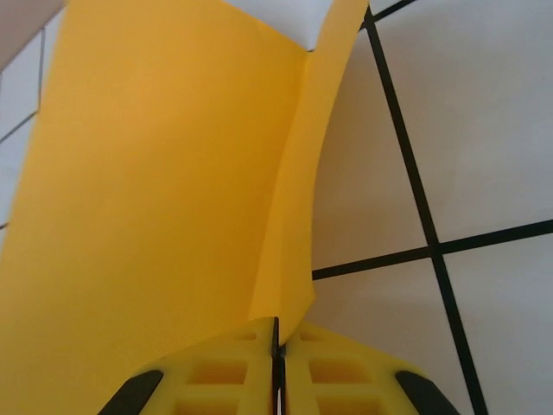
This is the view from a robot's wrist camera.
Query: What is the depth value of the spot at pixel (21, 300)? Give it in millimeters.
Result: 104 mm
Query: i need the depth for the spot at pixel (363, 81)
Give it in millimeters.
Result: 142 mm
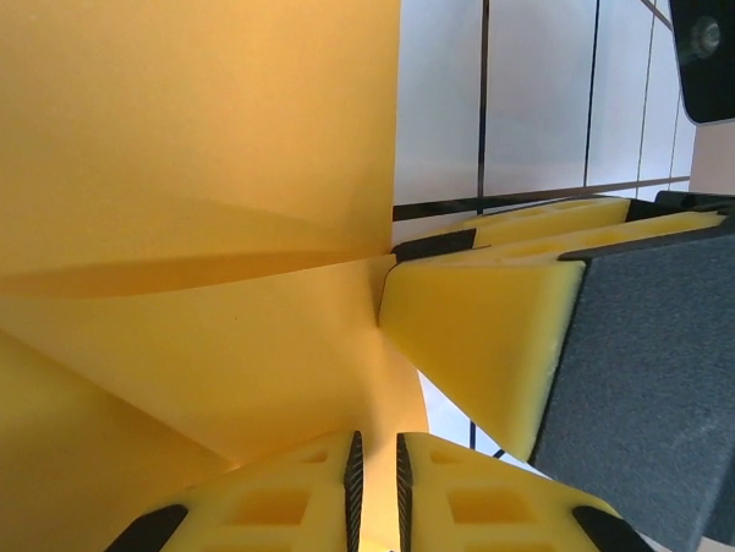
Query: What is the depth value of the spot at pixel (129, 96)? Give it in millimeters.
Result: 72 mm
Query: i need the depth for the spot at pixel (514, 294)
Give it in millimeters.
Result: 77 mm
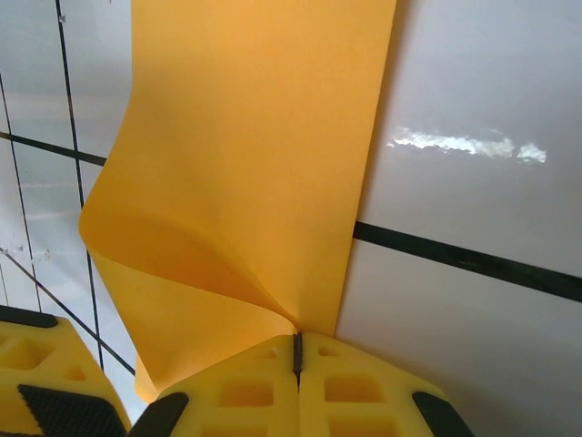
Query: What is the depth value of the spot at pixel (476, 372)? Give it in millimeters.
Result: 69 mm
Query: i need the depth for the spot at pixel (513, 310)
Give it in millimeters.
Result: 62 mm
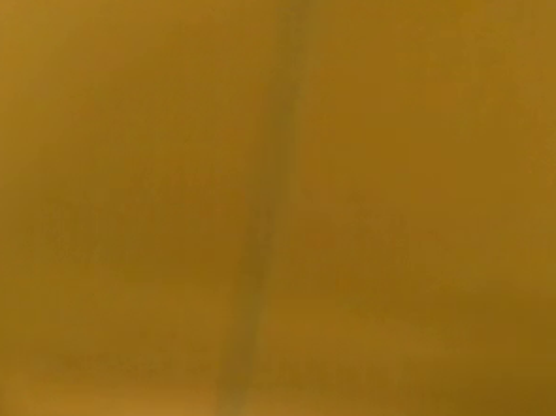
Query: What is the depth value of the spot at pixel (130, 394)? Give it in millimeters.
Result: 107 mm
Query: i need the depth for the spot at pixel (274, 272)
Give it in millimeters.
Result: 103 mm
